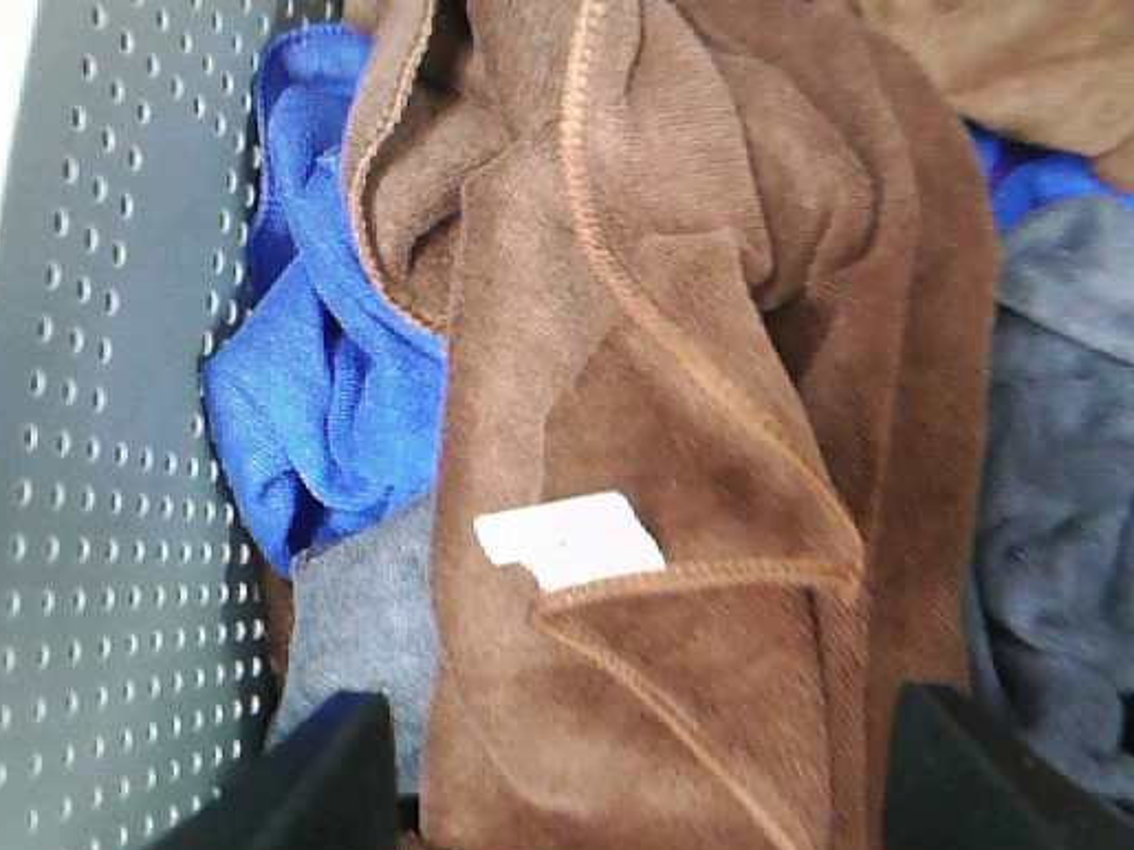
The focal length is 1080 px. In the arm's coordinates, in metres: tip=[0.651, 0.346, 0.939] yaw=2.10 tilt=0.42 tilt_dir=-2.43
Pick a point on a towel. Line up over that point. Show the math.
Towel: at (1029, 181)
Where the gripper would land: (666, 657)
Offset right in the image ≈ 0.093 m
Offset up in the image ≈ 0.122 m
Image right, in the arm's axes = (cos(yaw), sin(yaw)) = (cos(2.10), sin(2.10)) = (-0.505, 0.863)
Image up, in the arm's axes = (-sin(yaw), cos(yaw)) = (-0.863, -0.505)
Move = offset right * image right + offset up * image up = 0.093 * (-0.505, 0.863) + 0.122 * (-0.863, -0.505) = (-0.152, 0.019) m
New position = tip + move = (0.651, 0.346) + (-0.152, 0.019) = (0.499, 0.365) m
Distance to move = sqrt((-0.152)^2 + 0.019^2) = 0.153 m
Lined up to begin with (within 0.02 m)? 0.153 >= 0.02, so no
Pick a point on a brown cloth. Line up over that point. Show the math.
Brown cloth: at (688, 230)
Where the gripper would land: (666, 657)
Offset right in the image ≈ 0.003 m
Offset up in the image ≈ 0.094 m
Image right, in the arm's axes = (cos(yaw), sin(yaw)) = (cos(2.10), sin(2.10)) = (-0.505, 0.863)
Image up, in the arm's axes = (-sin(yaw), cos(yaw)) = (-0.863, -0.505)
Move = offset right * image right + offset up * image up = 0.003 * (-0.505, 0.863) + 0.094 * (-0.863, -0.505) = (-0.083, -0.045) m
New position = tip + move = (0.651, 0.346) + (-0.083, -0.045) = (0.568, 0.301) m
Distance to move = sqrt((-0.083)^2 + (-0.045)^2) = 0.094 m
Lined up to begin with (within 0.02 m)? 0.094 >= 0.02, so no
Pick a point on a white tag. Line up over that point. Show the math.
White tag: at (589, 538)
Where the gripper would land: (666, 657)
Offset right in the image ≈ -0.015 m
Offset up in the image ≈ 0.024 m
Image right, in the arm's axes = (cos(yaw), sin(yaw)) = (cos(2.10), sin(2.10)) = (-0.505, 0.863)
Image up, in the arm's axes = (-sin(yaw), cos(yaw)) = (-0.863, -0.505)
Move = offset right * image right + offset up * image up = -0.015 * (-0.505, 0.863) + 0.024 * (-0.863, -0.505) = (-0.013, -0.025) m
New position = tip + move = (0.651, 0.346) + (-0.013, -0.025) = (0.638, 0.321) m
Distance to move = sqrt((-0.013)^2 + (-0.025)^2) = 0.028 m
Lined up to begin with (within 0.02 m)? 0.028 >= 0.02, so no
